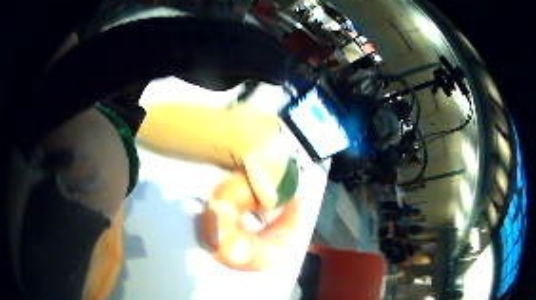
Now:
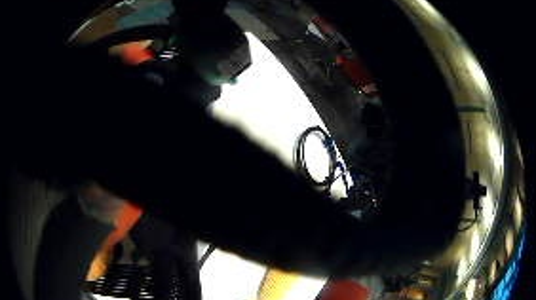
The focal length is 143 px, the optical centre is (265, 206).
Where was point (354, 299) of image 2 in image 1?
[365, 280]
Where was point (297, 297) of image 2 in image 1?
[244, 292]
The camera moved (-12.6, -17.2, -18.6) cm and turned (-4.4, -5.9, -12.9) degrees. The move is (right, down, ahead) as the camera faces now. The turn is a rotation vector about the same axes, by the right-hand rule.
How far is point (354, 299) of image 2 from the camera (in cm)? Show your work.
Same point in image 1: (365, 280)
Lens distortion: too large to triangulate
Depth by eye ≈ 64.4 cm
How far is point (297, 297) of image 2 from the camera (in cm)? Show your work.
Same point in image 1: (244, 292)
Lens distortion: too large to triangulate
Depth by eye ≈ 36.7 cm
